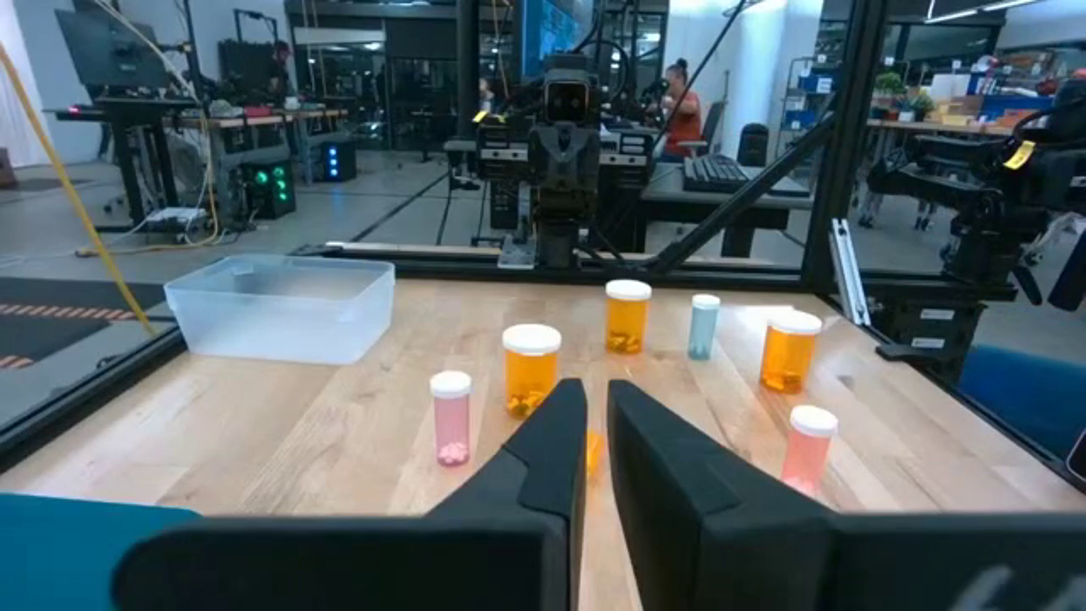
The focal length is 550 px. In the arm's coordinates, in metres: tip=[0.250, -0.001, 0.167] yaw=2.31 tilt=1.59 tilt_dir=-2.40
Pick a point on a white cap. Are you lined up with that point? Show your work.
White cap: pixel (533, 340)
Where the gripper would land if it went straight down: below the picture
Offset right in the picture: about -0.019 m
Offset up in the picture: about 0.294 m
Picture right, in the arm's axes = (cos(yaw), sin(yaw)) = (cos(2.31), sin(2.31)) = (-0.674, 0.739)
Picture up, in the arm's axes = (-sin(yaw), cos(yaw)) = (-0.739, -0.674)
Move = offset right * picture right + offset up * picture up = -0.019 * (-0.674, 0.739) + 0.294 * (-0.739, -0.674) = (-0.204, -0.212) m
Goal = tip + move = (0.250, -0.001) + (-0.204, -0.212) = (0.046, -0.213) m
Distance to move = sqrt((-0.204)^2 + (-0.212)^2) = 0.294 m
Lined up (within 0.02 m)? 0.294 >= 0.02, so no
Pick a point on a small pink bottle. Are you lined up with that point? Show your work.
Small pink bottle: pixel (450, 384)
Where the gripper would land if it went straight down: below the picture
Offset right in the picture: about -0.071 m
Offset up in the picture: about 0.226 m
Picture right, in the arm's axes = (cos(yaw), sin(yaw)) = (cos(2.31), sin(2.31)) = (-0.674, 0.739)
Picture up, in the arm's axes = (-sin(yaw), cos(yaw)) = (-0.739, -0.674)
Move = offset right * picture right + offset up * picture up = -0.071 * (-0.674, 0.739) + 0.226 * (-0.739, -0.674) = (-0.119, -0.205) m
Goal = tip + move = (0.250, -0.001) + (-0.119, -0.205) = (0.131, -0.206) m
Distance to move = sqrt((-0.119)^2 + (-0.205)^2) = 0.237 m
Lined up (within 0.02 m)? 0.237 >= 0.02, so no
